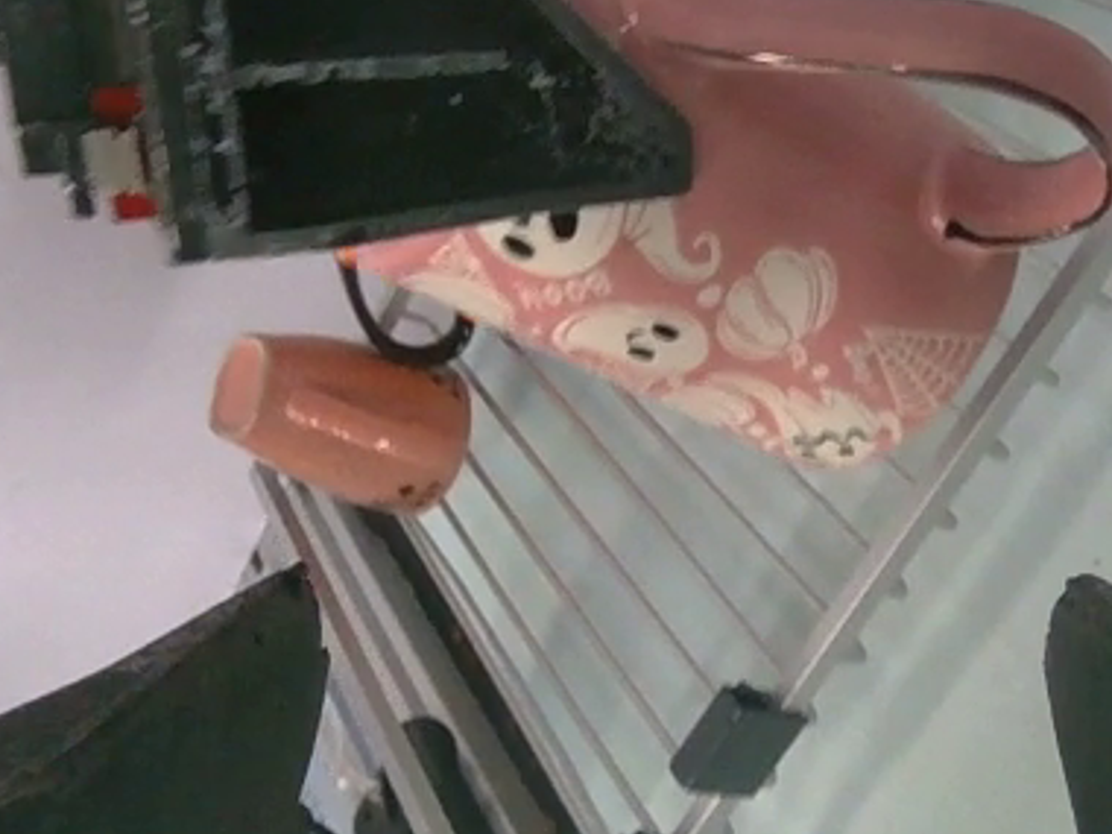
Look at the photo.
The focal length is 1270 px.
From the image, estimate how long the mug at 352,419 really is. Answer: 101 millimeters.
The mug at 352,419: how wide? Answer: 58 millimeters.
I'd like the distance from the camera to the mug at 352,419. Answer: 486 millimeters.
